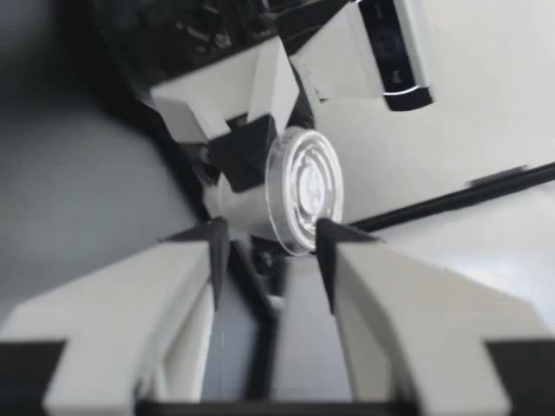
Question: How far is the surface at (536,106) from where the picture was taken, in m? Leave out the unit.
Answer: 0.760

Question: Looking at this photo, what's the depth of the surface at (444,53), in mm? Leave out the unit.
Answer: 775

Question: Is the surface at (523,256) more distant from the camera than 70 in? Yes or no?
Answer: No.

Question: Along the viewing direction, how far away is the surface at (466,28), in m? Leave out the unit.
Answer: 0.764

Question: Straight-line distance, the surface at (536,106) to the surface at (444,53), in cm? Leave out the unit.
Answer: 14.5

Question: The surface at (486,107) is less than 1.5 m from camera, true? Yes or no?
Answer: Yes.

